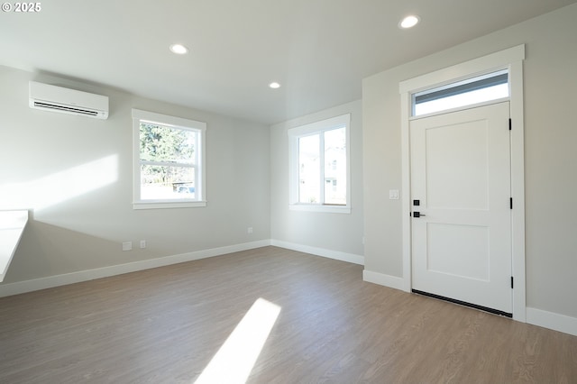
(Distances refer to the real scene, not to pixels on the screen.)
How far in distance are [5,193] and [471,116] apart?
5.41 metres

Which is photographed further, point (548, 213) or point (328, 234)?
point (328, 234)

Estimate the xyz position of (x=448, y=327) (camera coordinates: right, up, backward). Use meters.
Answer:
(1.43, -1.21, -2.35)

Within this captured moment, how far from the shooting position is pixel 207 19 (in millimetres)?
2373

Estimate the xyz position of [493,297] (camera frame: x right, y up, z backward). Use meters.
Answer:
(2.04, -1.05, -2.62)

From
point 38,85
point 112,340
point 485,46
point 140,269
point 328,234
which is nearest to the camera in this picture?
point 112,340

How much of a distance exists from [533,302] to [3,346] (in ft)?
14.9

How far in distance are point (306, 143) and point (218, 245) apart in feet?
8.98

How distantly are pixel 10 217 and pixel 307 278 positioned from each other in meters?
3.78

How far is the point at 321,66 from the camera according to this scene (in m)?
3.29

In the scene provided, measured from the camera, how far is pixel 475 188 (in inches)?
108

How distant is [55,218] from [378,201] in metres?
4.29

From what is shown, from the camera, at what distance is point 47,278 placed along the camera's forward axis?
3.41 meters

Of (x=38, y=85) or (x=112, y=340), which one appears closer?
(x=112, y=340)

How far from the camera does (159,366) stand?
1.85m

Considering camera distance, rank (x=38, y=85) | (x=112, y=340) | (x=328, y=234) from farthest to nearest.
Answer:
(x=328, y=234) → (x=38, y=85) → (x=112, y=340)

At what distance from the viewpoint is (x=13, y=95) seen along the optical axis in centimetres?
324

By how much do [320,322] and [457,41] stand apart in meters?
3.17

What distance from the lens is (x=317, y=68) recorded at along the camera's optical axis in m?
3.33

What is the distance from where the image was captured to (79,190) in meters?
3.67

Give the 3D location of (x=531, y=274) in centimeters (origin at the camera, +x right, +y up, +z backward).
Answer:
(224, -76, -243)

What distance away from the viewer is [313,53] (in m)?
2.98

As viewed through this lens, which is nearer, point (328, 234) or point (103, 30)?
point (103, 30)
